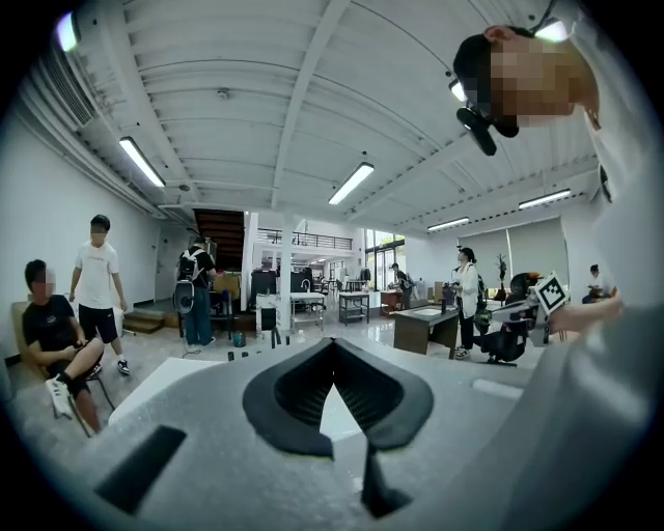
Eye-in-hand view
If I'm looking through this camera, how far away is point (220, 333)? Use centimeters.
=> Estimated at 256.7 centimeters.
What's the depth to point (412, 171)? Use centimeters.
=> Its depth is about 215.4 centimeters.
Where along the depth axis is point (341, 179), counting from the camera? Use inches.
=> Around 103.6 inches.
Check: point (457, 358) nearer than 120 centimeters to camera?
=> No.
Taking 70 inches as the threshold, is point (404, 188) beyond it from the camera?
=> Yes.
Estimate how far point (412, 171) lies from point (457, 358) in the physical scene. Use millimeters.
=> Around 2963 millimeters, point to point.
